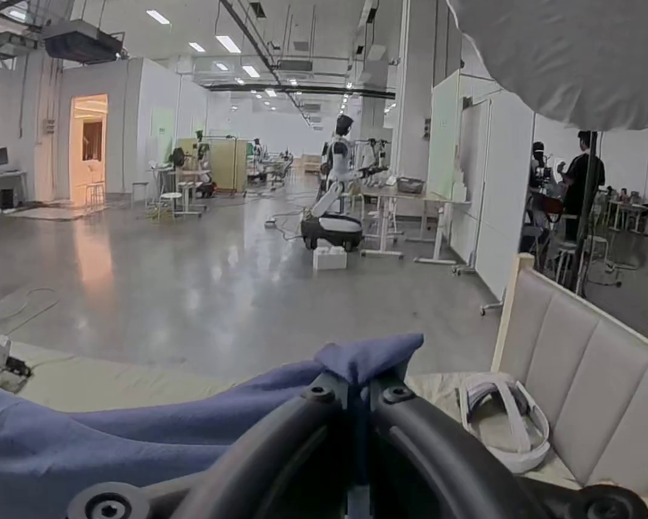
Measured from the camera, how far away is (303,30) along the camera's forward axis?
20.209 ft

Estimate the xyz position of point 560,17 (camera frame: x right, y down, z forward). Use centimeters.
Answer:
(54.8, -56.4, 54.5)

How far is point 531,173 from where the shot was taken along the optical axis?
2.07 metres

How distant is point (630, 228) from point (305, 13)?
27.879 feet

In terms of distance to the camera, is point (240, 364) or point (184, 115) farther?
point (184, 115)

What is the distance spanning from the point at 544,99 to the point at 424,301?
214.0 centimetres

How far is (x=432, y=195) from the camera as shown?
3631 millimetres

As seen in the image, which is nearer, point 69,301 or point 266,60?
point 69,301

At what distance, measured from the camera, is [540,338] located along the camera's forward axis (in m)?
0.74

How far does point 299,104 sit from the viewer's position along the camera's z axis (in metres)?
6.27

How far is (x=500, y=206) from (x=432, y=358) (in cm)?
148.0

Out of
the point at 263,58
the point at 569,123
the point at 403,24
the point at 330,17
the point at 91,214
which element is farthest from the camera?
the point at 263,58

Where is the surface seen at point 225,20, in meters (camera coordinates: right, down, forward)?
(-2.080, -4.647, 5.631)

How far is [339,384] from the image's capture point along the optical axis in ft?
0.32

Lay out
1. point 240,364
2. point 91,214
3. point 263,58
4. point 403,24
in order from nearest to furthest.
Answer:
point 240,364 → point 403,24 → point 91,214 → point 263,58

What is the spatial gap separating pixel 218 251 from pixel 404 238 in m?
2.37

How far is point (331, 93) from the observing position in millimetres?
6165

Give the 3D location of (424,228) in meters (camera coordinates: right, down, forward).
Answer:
(1.369, -0.418, 4.557)

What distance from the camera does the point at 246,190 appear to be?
6706 millimetres

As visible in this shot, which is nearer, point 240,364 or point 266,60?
point 240,364

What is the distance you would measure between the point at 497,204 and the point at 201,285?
2.65 metres

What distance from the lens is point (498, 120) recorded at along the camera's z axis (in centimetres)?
259.5

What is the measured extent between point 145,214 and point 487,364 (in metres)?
5.53
